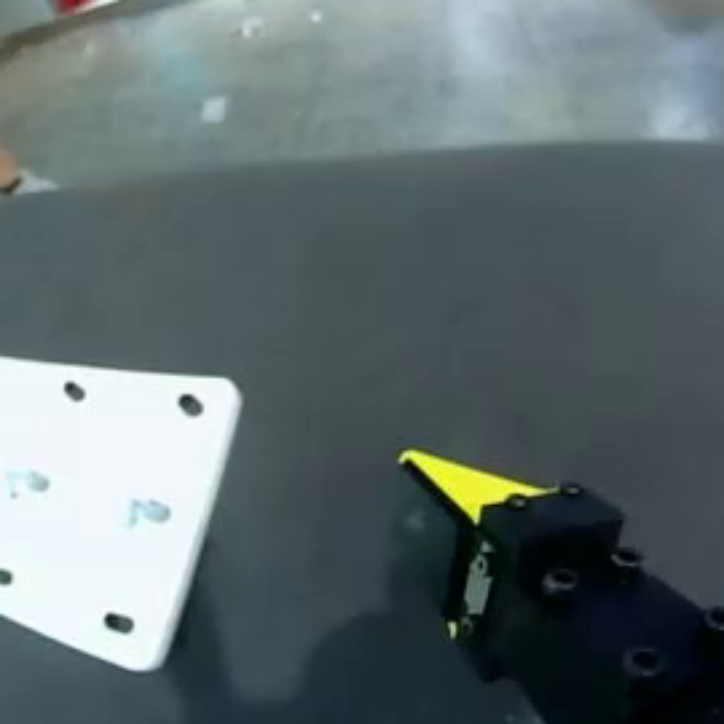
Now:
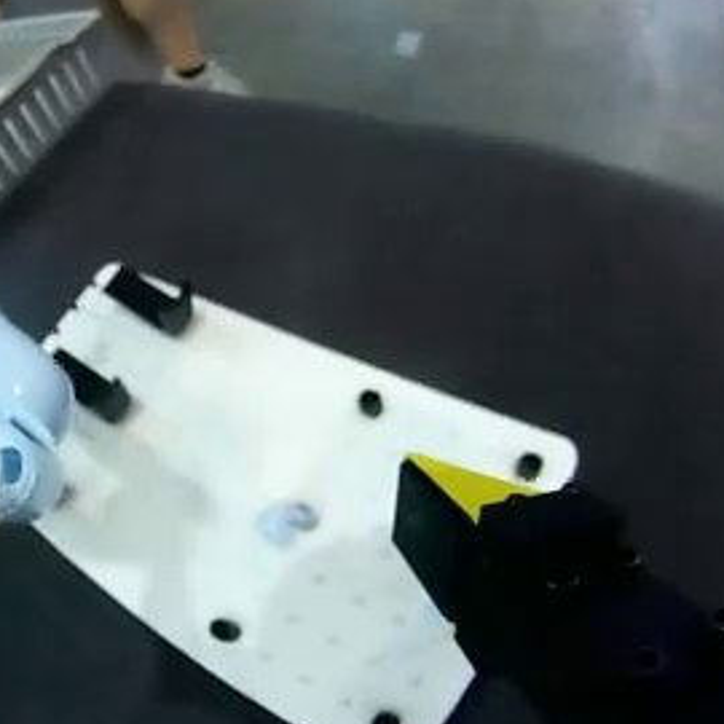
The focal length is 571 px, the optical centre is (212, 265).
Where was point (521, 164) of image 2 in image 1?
[197, 185]
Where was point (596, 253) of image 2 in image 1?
[255, 233]
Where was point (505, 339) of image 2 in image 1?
[178, 319]
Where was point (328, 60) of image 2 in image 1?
[143, 145]
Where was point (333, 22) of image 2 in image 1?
[144, 108]
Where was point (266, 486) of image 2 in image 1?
[17, 470]
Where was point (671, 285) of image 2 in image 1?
[324, 236]
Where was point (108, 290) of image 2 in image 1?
out of view
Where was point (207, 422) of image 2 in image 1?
out of view
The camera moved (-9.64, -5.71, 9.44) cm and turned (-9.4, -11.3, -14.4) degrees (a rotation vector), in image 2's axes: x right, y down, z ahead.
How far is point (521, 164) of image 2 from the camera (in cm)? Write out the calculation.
Match in image 1: (197, 185)
Lens distortion: too large to triangulate
Estimated depth ≈ 31.1 cm
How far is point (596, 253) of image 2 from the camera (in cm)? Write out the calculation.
Match in image 1: (255, 233)
Lens distortion: too large to triangulate
Estimated depth ≈ 25.6 cm
